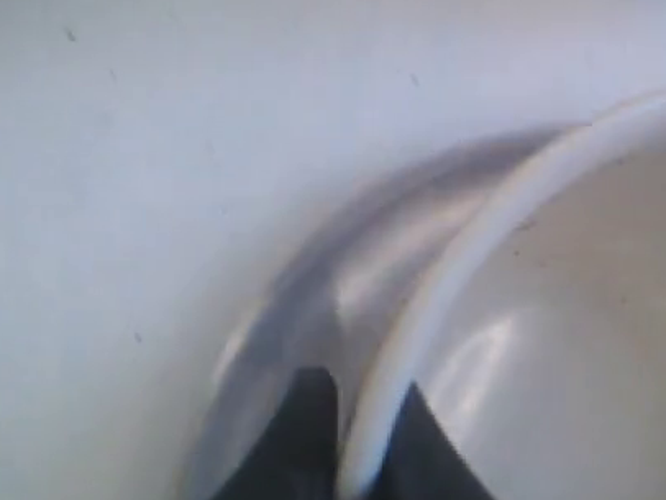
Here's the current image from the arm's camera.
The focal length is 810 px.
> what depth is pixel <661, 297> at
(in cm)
around 16.2 cm
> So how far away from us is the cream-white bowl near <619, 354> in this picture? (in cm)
around 16.3 cm
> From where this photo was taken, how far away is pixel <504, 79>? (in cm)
around 28.2 cm
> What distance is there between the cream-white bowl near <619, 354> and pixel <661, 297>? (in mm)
around 14 mm
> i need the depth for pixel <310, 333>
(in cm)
around 24.1 cm
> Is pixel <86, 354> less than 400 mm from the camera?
yes
